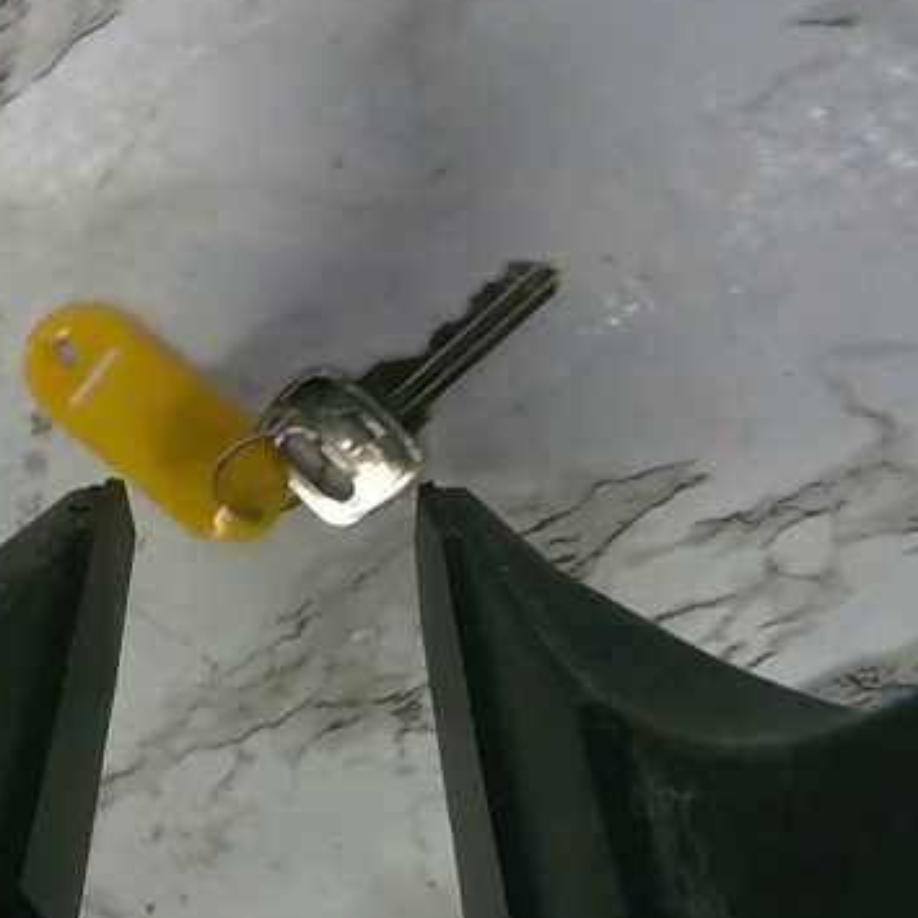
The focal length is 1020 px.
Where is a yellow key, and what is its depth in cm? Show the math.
Pixel: (102, 374)
Edge pixels: (40, 325), (276, 520)
Size in pixels = √((276 − 40)² + (520 − 325)²) = 306 px
Real size ≈ 4.9 cm
Depth = focal length × real size ÷ size in pixels = 1020 × 4.9 ÷ 306 = 16.3 cm
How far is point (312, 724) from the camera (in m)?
0.185
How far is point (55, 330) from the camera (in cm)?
16.0
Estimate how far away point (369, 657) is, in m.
0.177
